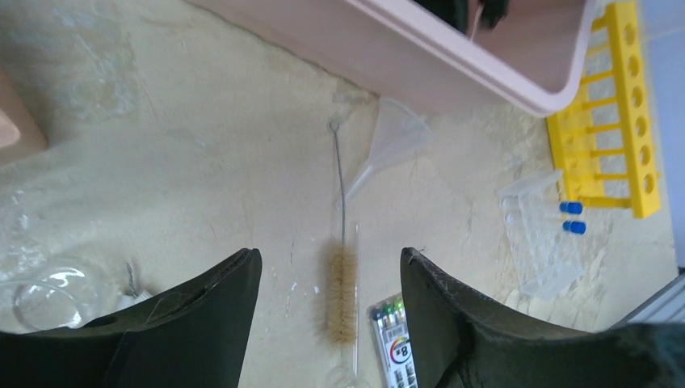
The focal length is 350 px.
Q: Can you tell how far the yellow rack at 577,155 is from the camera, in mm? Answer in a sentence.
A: It's about 444 millimetres away.
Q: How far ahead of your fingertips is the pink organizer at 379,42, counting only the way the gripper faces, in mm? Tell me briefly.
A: Close to 130 millimetres.
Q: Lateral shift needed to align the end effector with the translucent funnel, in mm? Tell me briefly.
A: 63 millimetres to the right, more or less.
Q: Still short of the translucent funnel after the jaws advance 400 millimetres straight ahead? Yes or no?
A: No
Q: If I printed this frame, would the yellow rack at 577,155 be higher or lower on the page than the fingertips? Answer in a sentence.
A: In the frame, the yellow rack at 577,155 appears higher than the fingertips.
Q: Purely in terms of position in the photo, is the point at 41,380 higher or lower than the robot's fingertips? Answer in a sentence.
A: The point at 41,380 is lower in the photo.
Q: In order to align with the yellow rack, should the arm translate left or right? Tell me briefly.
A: right
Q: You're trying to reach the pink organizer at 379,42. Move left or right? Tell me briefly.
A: Right for the pink organizer at 379,42.
